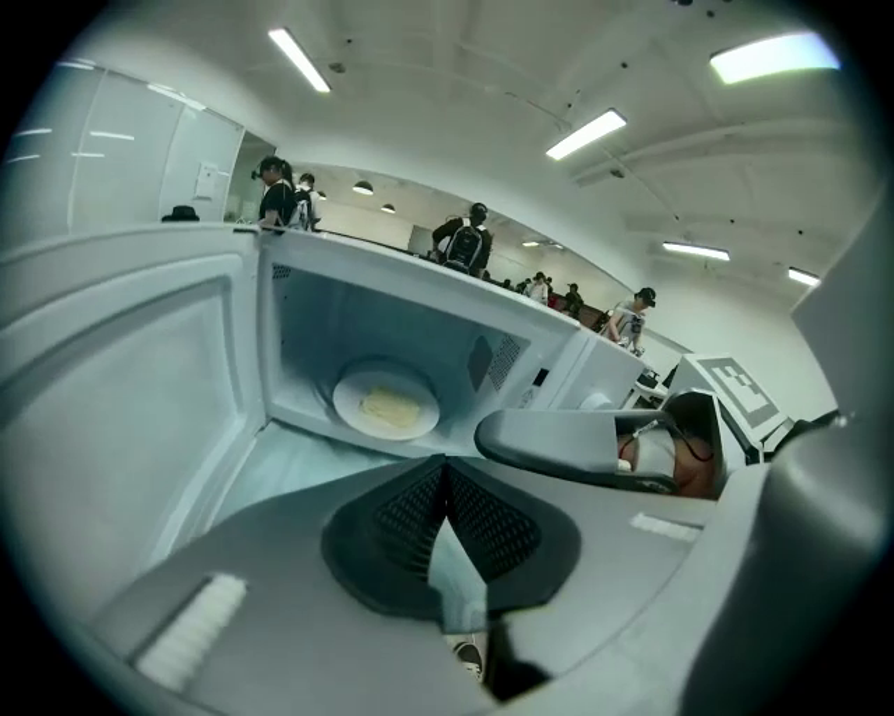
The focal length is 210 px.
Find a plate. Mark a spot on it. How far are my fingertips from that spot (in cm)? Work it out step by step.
Where the fingertips would meet: pixel (460, 450), depth ≈ 11.0 cm
Plate: pixel (361, 379), depth ≈ 31.2 cm
Forward = object depth - fingertip depth = 31.2 - 11.0 = 20.2 cm
Right of the fingertips ≈ -14.0 cm
Down from the fingertips ≈ -1.2 cm
Total distance = √(forward² + right² + down²) = √(20.2² + (-14.0)² + (-1.2)²) = 24.6 cm
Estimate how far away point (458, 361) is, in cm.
45.6
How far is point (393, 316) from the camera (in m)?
0.438
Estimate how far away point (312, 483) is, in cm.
20.1
